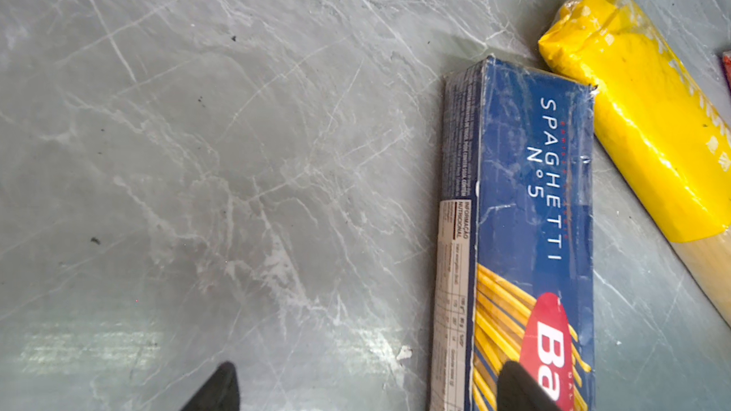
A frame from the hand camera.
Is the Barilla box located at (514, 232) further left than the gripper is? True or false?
false
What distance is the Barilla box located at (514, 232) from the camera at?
about 160 mm
